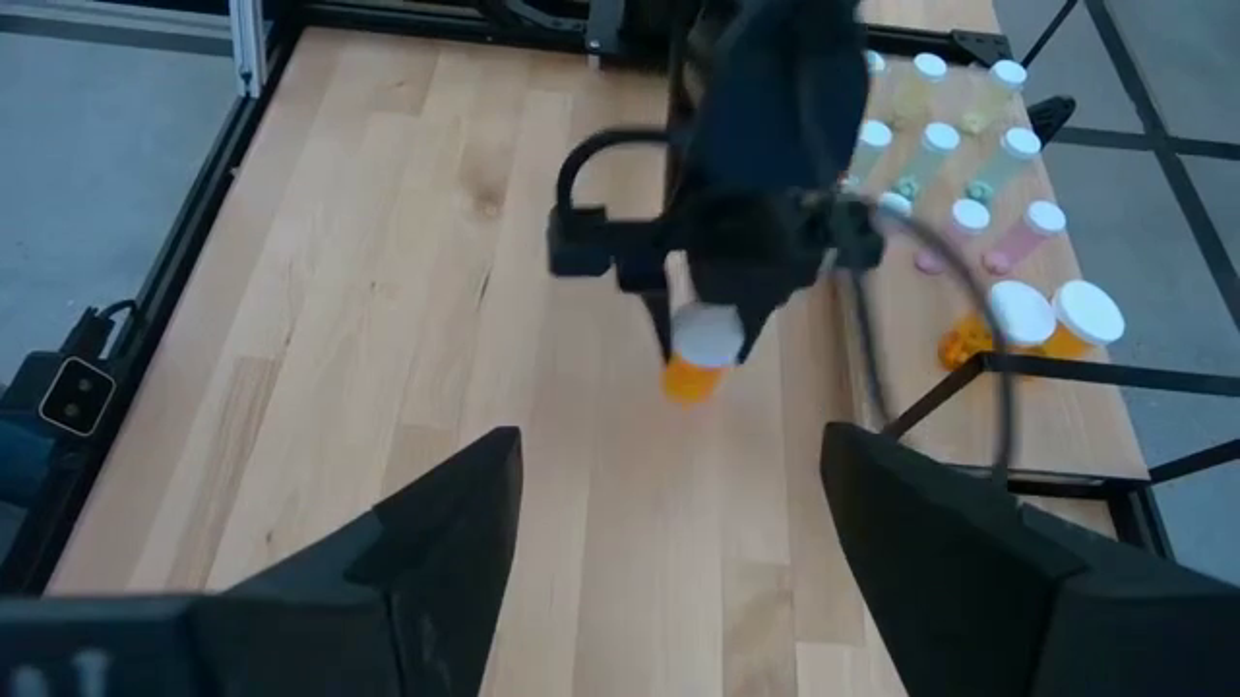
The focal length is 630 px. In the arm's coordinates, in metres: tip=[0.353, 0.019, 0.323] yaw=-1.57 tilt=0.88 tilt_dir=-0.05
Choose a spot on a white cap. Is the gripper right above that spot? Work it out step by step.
White cap: pixel (1087, 310)
Going straight down, the gripper lands at: (605, 634)
Error right in the picture: about 0.305 m
Error up in the picture: about 0.180 m
Picture right, in the arm's axes = (cos(yaw), sin(yaw)) = (cos(-1.57), sin(-1.57)) = (0.001, -1.000)
Picture up, in the arm's axes = (-sin(yaw), cos(yaw)) = (1.000, 0.001)
Move = error right * picture right + error up * picture up = 0.305 * (0.001, -1.000) + 0.180 * (1.000, 0.001) = (0.180, -0.305) m
Goal = tip + move = (0.353, 0.019) + (0.180, -0.305) = (0.533, -0.286) m
Distance to move = sqrt(0.180^2 + (-0.305)^2) = 0.354 m
Lined up (within 0.02 m)? 0.354 >= 0.02, so no
